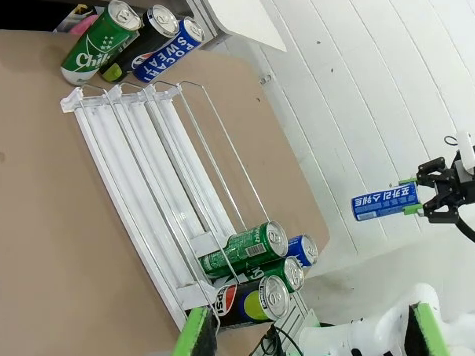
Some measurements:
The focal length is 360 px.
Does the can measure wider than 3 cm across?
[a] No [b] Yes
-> [b] Yes
